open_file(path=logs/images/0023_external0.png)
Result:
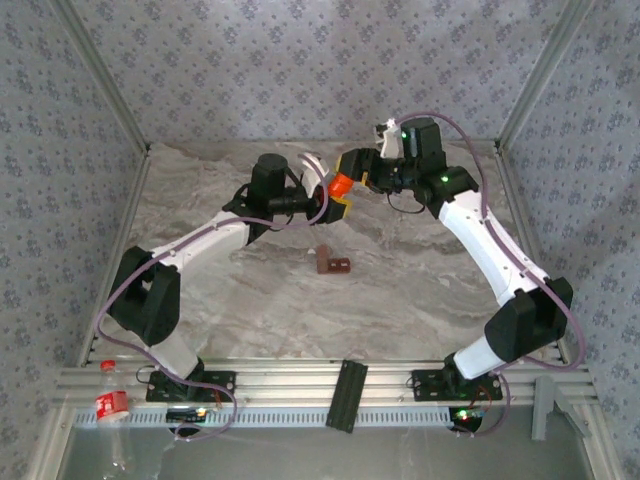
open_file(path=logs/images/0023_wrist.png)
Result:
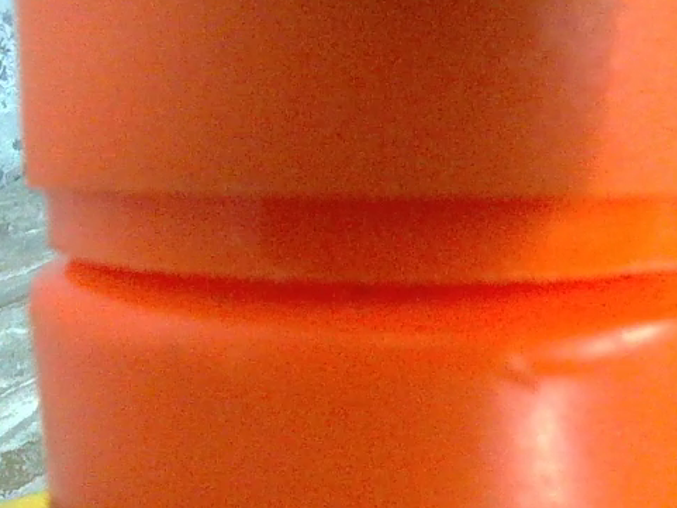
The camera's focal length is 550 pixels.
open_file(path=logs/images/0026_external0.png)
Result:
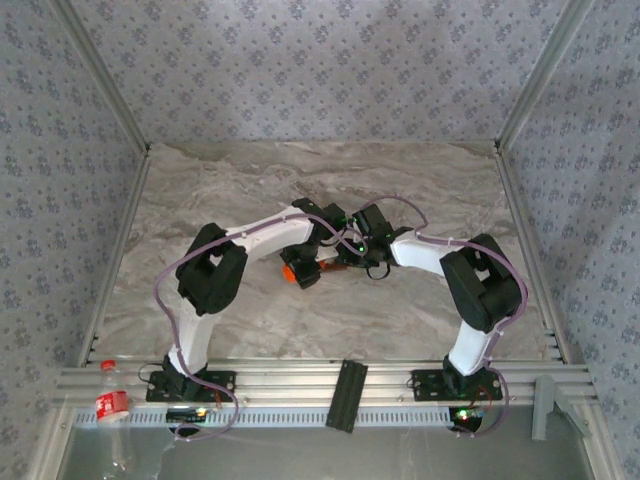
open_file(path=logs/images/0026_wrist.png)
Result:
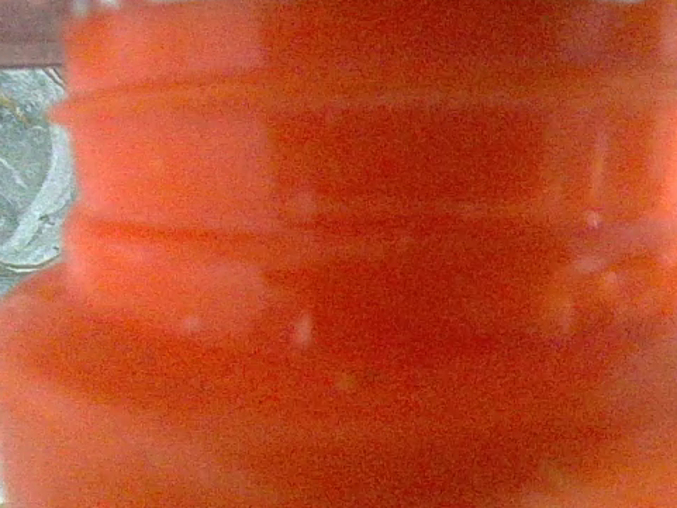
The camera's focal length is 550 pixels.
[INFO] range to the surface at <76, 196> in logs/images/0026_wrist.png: 4.1 inches
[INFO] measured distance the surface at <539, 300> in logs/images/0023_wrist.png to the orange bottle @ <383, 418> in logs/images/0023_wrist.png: 0.7 inches
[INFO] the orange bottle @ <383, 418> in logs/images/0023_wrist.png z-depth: 1.7 inches
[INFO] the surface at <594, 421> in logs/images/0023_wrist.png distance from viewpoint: 1.7 inches
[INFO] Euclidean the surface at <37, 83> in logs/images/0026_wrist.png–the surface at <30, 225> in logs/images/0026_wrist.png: 1.2 inches
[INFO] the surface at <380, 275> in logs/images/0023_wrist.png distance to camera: 1.7 inches
